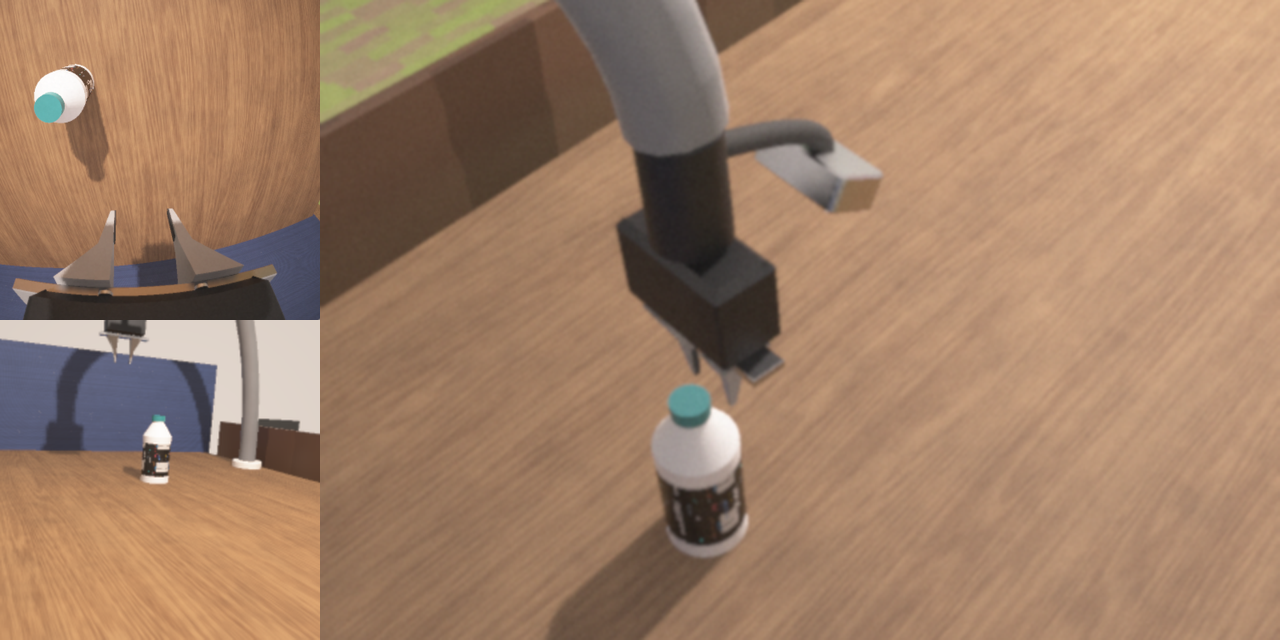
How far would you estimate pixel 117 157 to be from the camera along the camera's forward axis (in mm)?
397

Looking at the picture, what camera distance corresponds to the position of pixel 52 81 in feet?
0.662

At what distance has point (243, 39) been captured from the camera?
328 mm

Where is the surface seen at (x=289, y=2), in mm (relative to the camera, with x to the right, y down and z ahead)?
(281, -298, 301)

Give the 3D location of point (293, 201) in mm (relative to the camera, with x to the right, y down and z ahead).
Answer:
(416, 130, 578)

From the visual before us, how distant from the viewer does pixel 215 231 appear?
561mm

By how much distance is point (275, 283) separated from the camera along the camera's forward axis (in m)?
0.478

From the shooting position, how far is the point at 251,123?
1.360 ft

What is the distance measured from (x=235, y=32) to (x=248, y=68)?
0.071 meters

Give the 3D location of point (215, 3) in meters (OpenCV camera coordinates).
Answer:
(0.107, -0.255, 0.289)

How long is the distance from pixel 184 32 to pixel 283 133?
1.025 feet

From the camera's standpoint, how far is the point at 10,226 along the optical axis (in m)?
0.445

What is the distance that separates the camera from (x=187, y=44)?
1.044ft

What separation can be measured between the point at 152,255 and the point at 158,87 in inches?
17.68

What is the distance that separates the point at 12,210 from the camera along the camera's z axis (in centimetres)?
41.9

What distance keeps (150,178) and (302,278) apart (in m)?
0.538
